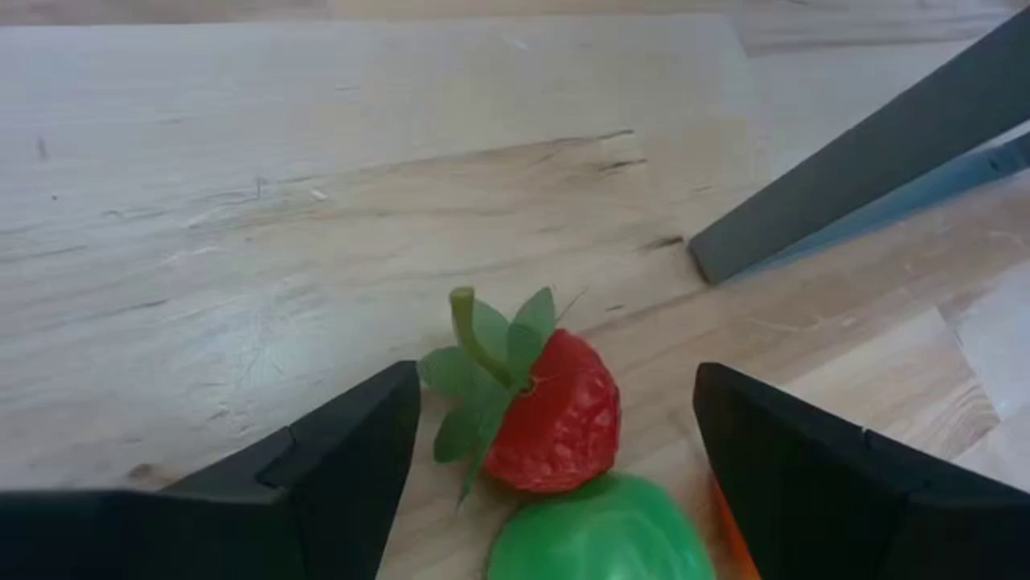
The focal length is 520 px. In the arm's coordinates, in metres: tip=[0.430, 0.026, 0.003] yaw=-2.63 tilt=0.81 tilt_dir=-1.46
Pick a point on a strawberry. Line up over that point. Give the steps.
Strawberry: at (551, 413)
Spot straight below the gripper: (566, 386)
Offset right in the picture ~ -0.009 m
Offset up in the picture ~ -0.008 m
Picture right, in the arm's axes = (cos(yaw), sin(yaw)) = (cos(-2.63), sin(-2.63)) = (-0.872, -0.490)
Picture up, in the arm's axes = (-sin(yaw), cos(yaw)) = (0.490, -0.872)
Move = offset right * picture right + offset up * picture up = -0.009 * (-0.872, -0.490) + (-0.008) * (0.490, -0.872) = (0.004, 0.011) m
Goal = tip + move = (0.430, 0.026) + (0.004, 0.011) = (0.434, 0.037) m
Distance to move = sqrt(0.004**2 + 0.011**2) = 0.012 m
Lined up to begin with (within 0.02 m)? 0.012 < 0.02, so yes
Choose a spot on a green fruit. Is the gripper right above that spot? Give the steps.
Green fruit: at (599, 532)
Spot straight below the gripper: (566, 386)
Offset right in the picture ~ 0.004 m
Offset up in the picture ~ -0.028 m
Picture right, in the arm's axes = (cos(yaw), sin(yaw)) = (cos(-2.63), sin(-2.63)) = (-0.872, -0.490)
Picture up, in the arm's axes = (-sin(yaw), cos(yaw)) = (0.490, -0.872)
Move = offset right * picture right + offset up * picture up = 0.004 * (-0.872, -0.490) + (-0.028) * (0.490, -0.872) = (-0.017, 0.022) m
Goal = tip + move = (0.430, 0.026) + (-0.017, 0.022) = (0.413, 0.048) m
Distance to move = sqrt((-0.017)**2 + 0.022**2) = 0.028 m
Lined up (within 0.02 m)? 0.028 >= 0.02, so no
